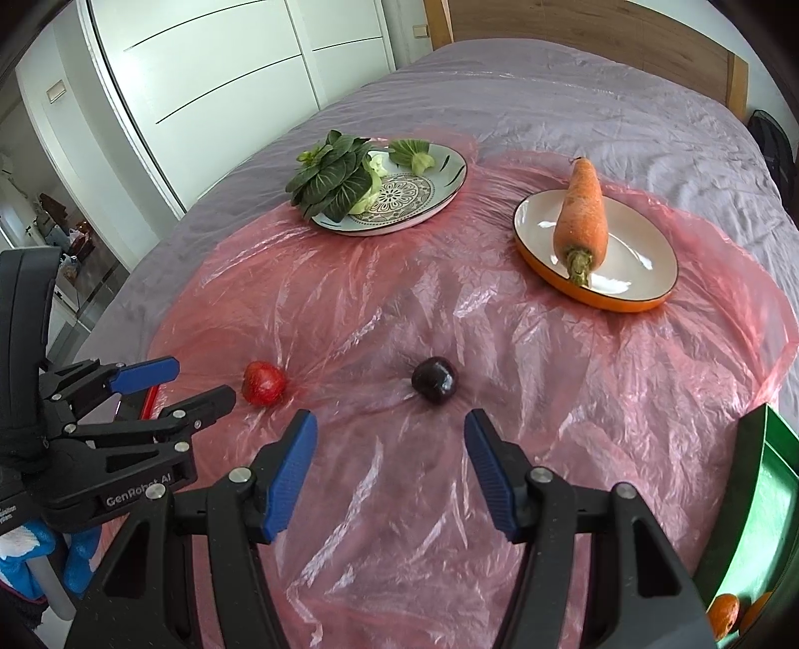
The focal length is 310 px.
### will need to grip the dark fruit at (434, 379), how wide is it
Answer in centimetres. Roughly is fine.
My estimate is 3 centimetres.

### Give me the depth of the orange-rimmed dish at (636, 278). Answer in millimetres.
Its depth is about 194 millimetres.

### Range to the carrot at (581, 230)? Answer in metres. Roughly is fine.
Roughly 0.19 metres.

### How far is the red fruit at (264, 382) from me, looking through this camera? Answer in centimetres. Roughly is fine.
It's roughly 20 centimetres from the lens.

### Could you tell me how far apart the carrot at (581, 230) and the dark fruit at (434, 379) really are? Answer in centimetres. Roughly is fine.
The distance is about 16 centimetres.

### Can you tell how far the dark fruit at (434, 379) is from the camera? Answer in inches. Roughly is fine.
Somewhere near 7 inches.

